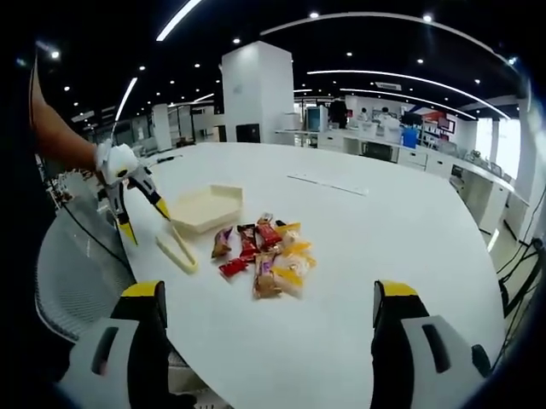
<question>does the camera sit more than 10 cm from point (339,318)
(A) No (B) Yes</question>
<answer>(B) Yes</answer>
